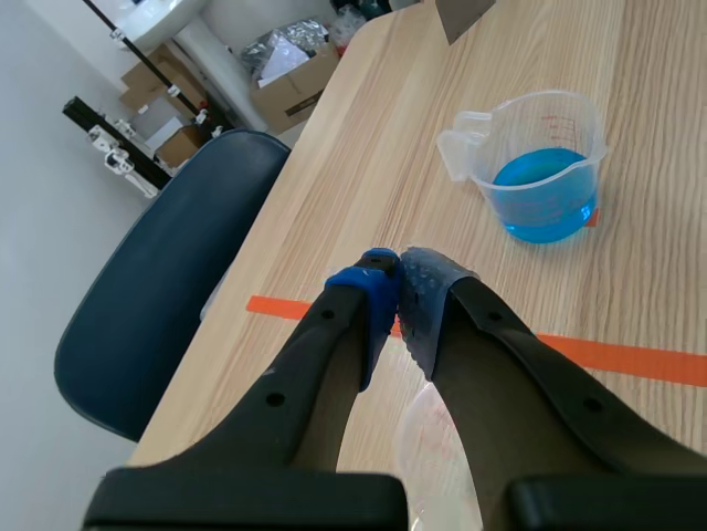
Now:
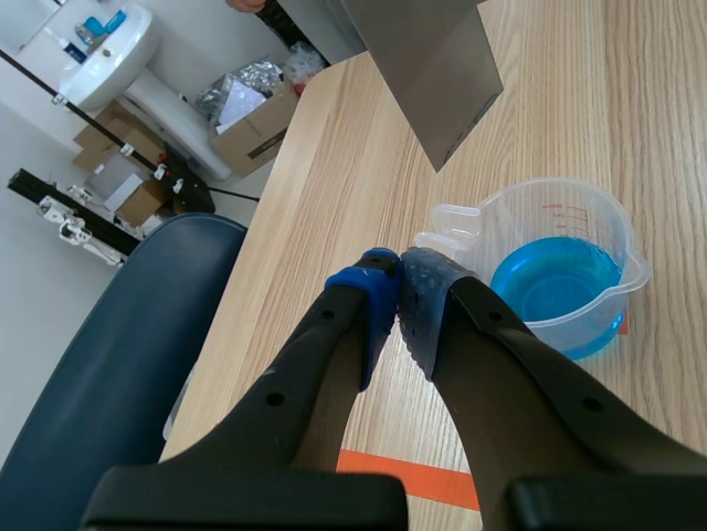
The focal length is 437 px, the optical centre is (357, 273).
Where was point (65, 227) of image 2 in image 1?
[111, 156]
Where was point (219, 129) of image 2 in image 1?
[260, 83]
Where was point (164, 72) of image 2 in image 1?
[213, 21]
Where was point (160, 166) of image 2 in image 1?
[202, 111]
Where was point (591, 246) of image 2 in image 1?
[576, 155]
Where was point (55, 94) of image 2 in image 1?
[114, 28]
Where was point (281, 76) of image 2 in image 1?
[326, 37]
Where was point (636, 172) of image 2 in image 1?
[628, 110]
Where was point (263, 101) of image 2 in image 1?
[306, 59]
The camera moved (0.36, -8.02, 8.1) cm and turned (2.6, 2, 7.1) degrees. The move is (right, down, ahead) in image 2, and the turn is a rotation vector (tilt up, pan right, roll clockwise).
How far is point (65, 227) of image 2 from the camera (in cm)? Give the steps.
Match in image 1: (111, 156)
Lens distortion: small
Without the rotation = (111, 156) rotated by (-2.6, -2, -7.1) degrees = (81, 207)
Parallax in y = 207 - 227 = -20 px
Pixels from centre = 207 - 273 = -66 px
Depth = (focal length · move down - pixels from centre · move ahead) / parallax = (437 · (-8.02) - (-66) · 8.1) / (-20) = (-3504.74 - (-534.6)) / (-20) = -2970.14 / (-20) = 148.5 cm
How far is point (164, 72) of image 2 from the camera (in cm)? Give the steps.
Match in image 1: (213, 21)
Lens distortion: small
Without the rotation = (213, 21) rotated by (-2.6, -2, -7.1) degrees = (171, 64)
Parallax in y = 64 - 72 = -8 px, too small to triangulate
Estimated depth ≈ 208.5 cm
